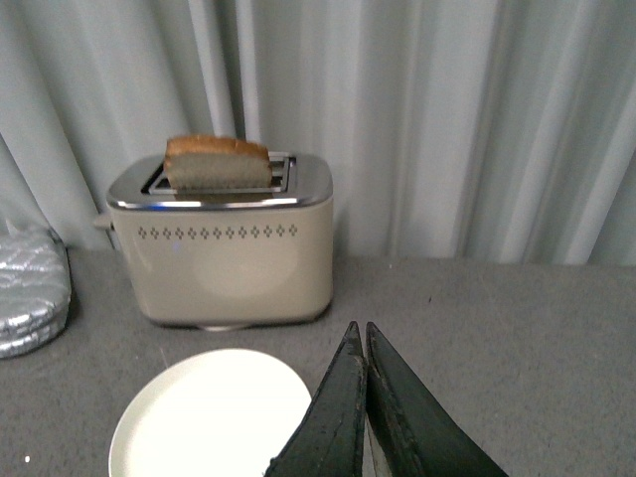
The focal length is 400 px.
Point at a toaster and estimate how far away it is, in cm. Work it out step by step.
Location: (229, 257)
Endpoints: (121, 243), (332, 236)
Apparent span = √((332 - 121)² + (243 - 236)²) = 211 px
Real span ≈ 23.4 cm
Distance from the camera = focal length · real span / apparent span = 400 · 23.4 / 211 = 44.4 cm
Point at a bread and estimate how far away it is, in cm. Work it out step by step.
Location: (200, 161)
Endpoints: (164, 162), (268, 162)
Apparent span = 268 - 164 = 104 px
Real span ≈ 9.7 cm
Distance from the camera = focal length · real span / apparent span = 400 · 9.7 / 104 = 37.3 cm
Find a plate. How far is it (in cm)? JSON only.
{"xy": [222, 411], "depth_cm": 39.8}
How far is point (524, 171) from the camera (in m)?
0.567
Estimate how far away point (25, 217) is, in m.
0.645
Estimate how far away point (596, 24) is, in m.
0.465
